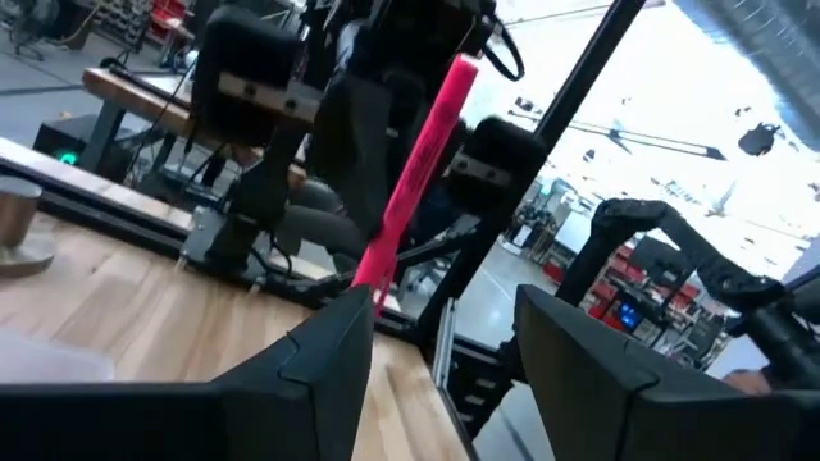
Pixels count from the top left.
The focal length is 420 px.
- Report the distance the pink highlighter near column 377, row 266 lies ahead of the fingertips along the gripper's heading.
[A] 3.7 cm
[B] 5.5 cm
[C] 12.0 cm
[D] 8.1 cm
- B
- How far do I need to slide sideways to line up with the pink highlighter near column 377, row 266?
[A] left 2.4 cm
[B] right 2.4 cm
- A
